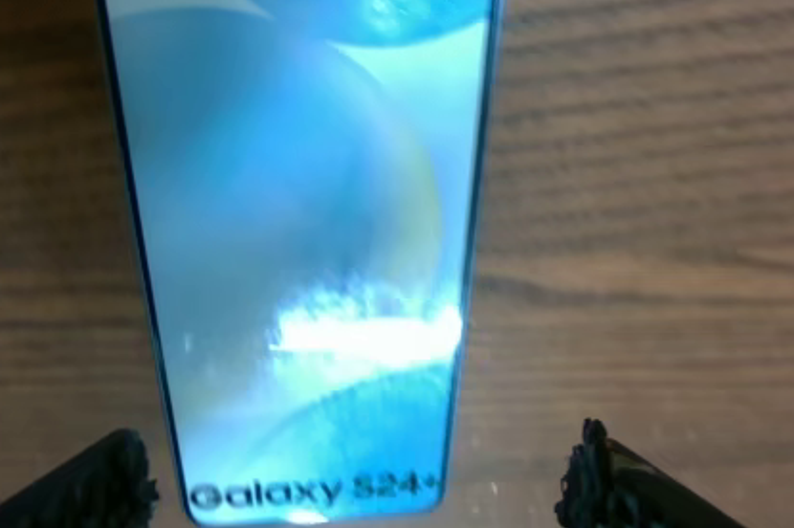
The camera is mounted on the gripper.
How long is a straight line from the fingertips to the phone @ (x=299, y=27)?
Something like 7.9 cm.
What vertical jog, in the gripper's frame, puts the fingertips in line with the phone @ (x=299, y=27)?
It's 5.8 cm up.
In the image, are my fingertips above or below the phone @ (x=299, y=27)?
The fingertips appear below the phone @ (x=299, y=27) in the image.
